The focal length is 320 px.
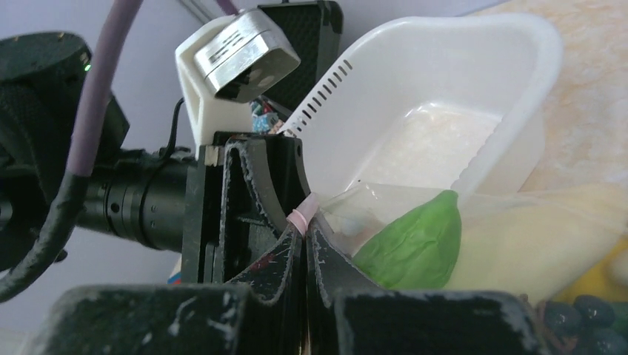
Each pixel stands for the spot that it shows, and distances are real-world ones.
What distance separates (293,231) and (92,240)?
0.753 metres

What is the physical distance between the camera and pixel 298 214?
14.4cm

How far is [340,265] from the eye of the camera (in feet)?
0.298

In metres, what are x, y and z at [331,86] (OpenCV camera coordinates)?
(0.027, -0.144, 0.494)

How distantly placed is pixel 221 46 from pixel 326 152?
423 millimetres

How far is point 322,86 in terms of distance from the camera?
492 millimetres

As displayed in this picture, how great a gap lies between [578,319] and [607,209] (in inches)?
4.71

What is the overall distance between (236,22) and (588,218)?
13.77 inches

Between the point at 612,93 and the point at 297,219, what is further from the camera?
the point at 612,93

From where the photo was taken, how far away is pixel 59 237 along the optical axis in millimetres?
134

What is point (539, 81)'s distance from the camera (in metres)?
0.251

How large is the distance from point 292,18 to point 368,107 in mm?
256

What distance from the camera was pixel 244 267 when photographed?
15.7 cm

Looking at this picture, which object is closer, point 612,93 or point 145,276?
point 612,93

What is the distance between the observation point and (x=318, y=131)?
0.538 meters

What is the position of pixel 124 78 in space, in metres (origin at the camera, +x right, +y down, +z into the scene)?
(-0.442, -0.237, 0.738)

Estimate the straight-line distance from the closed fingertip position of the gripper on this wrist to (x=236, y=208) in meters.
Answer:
0.033

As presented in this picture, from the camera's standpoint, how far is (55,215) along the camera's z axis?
0.430ft

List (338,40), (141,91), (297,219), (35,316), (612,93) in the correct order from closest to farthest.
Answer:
(297,219)
(612,93)
(338,40)
(35,316)
(141,91)

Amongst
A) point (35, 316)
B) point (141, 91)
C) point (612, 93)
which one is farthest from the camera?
point (141, 91)

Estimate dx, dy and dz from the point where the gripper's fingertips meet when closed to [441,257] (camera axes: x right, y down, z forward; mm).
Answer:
(66, 17, 6)

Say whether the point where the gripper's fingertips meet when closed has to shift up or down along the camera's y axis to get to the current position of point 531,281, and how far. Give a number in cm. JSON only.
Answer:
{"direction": "down", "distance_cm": 6.6}

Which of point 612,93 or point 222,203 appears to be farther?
point 612,93

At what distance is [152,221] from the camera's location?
6.76 inches

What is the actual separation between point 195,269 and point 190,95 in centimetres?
8.4

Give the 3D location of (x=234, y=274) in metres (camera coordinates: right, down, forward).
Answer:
(-0.038, 0.045, 0.153)

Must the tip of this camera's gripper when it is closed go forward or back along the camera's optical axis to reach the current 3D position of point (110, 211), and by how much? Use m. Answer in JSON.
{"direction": "forward", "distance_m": 0.029}
